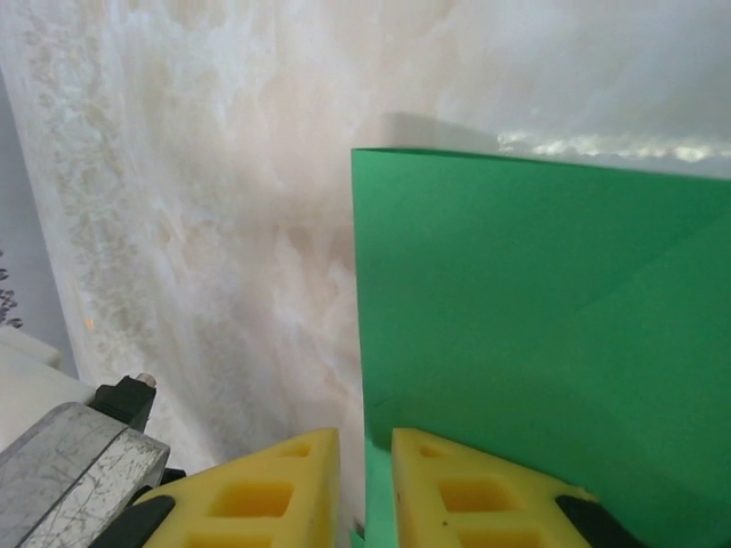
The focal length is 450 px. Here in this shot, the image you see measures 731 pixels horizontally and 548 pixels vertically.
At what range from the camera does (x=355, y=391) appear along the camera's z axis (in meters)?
0.105

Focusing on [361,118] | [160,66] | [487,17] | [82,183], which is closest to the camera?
[487,17]

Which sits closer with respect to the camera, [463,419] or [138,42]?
[463,419]

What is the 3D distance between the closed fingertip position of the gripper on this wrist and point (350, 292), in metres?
0.033

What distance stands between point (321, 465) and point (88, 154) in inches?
9.22

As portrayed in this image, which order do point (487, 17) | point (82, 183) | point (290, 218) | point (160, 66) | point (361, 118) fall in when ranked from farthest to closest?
1. point (82, 183)
2. point (160, 66)
3. point (290, 218)
4. point (361, 118)
5. point (487, 17)

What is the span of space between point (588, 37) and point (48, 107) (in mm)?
333

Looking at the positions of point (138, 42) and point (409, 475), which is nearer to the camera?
point (409, 475)

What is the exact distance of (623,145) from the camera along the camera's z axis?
5.3cm

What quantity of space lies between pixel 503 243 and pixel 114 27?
0.572ft

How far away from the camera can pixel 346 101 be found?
0.277 feet

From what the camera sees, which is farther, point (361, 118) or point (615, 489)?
point (361, 118)

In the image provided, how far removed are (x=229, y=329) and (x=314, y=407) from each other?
47 mm

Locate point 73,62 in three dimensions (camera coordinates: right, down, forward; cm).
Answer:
(-14.2, -10.5, 21.6)

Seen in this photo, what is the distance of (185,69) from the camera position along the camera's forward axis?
12.9 centimetres

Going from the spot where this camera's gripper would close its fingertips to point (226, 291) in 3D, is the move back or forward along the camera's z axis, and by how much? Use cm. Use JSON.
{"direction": "forward", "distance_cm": 5.1}

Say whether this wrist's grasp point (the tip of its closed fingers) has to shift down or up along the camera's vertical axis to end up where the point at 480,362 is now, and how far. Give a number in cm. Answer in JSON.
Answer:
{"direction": "up", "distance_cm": 2.2}

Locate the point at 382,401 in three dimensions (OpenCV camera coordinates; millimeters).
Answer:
(3, 24, 90)

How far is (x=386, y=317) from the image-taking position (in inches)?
3.27

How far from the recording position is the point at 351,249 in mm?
94

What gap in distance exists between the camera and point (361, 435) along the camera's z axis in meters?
0.108

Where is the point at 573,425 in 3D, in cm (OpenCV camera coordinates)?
(3.0, 2.1, 6.4)

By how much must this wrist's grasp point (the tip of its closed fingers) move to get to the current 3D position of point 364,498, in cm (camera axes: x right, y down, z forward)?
(-0.1, 2.0, 1.9)

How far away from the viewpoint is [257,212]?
0.118m

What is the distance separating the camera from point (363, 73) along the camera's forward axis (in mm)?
80

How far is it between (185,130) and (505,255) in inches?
4.53

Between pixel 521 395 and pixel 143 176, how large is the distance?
0.167 m
